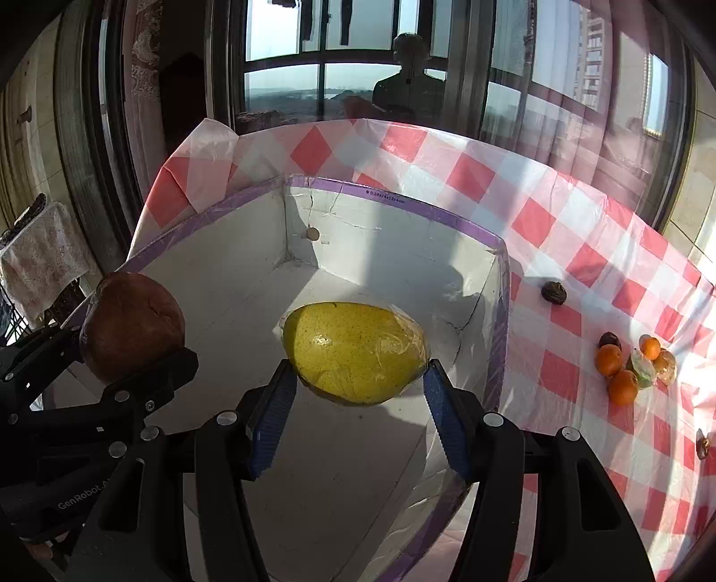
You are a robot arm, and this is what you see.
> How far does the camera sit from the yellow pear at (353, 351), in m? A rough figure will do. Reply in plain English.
The camera sees the yellow pear at (353, 351) at a depth of 0.09 m.
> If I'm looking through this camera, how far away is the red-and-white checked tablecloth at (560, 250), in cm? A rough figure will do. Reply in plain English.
In camera coordinates, the red-and-white checked tablecloth at (560, 250) has a depth of 32 cm.
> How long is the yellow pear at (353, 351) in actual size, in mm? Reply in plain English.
Lengthwise, the yellow pear at (353, 351) comes in at around 57 mm.
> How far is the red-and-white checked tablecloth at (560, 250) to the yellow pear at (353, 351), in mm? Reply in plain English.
The direct distance between the red-and-white checked tablecloth at (560, 250) and the yellow pear at (353, 351) works out to 382 mm.
